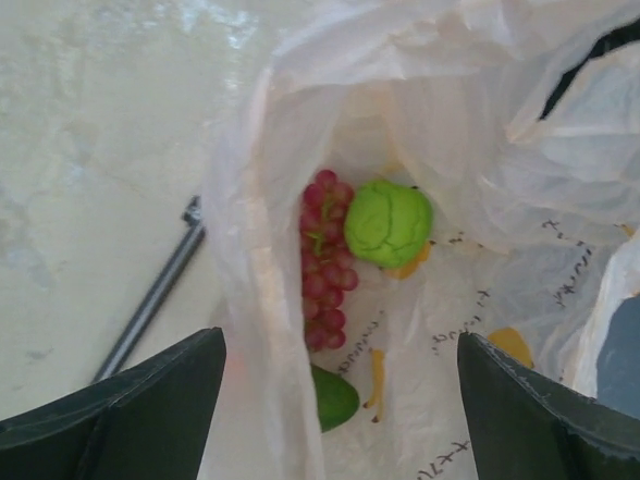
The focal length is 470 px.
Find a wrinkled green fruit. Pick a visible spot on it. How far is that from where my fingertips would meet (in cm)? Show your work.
Where the fingertips would meet: at (339, 342), depth ~ 14.8 cm
Wrinkled green fruit: at (390, 212), depth ~ 34.0 cm
Forward = object depth - fingertip depth = 34.0 - 14.8 = 19.2 cm
Right of the fingertips ~ 2.7 cm
Down from the fingertips ~ -6.2 cm
Distance = sqrt(forward**2 + right**2 + down**2) = sqrt(19.2**2 + 2.7**2 + (-6.2)**2) = 20.4 cm
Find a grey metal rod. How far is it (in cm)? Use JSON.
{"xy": [182, 255], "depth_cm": 35.1}
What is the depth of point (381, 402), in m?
0.423
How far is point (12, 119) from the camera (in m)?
0.338
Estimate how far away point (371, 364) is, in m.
0.418
